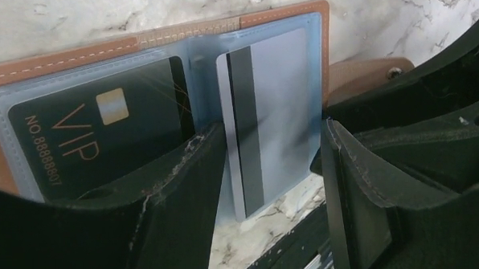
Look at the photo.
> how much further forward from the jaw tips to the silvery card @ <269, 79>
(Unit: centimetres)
2.3 cm.
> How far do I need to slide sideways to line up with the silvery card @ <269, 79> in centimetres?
Best guess: 0.3 cm left.
